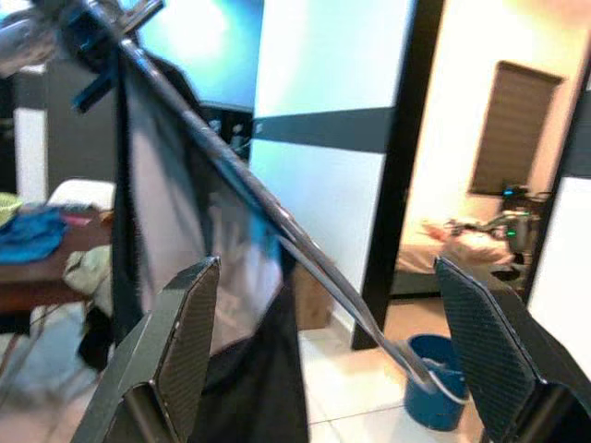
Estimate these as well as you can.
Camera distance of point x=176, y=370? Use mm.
74 mm.
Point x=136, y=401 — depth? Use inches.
2.6 in.
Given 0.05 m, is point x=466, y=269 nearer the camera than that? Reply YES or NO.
NO.
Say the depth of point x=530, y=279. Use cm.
100.2 cm.
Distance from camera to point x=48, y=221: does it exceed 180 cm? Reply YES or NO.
NO.
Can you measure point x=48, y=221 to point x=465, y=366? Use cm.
108.1 cm.
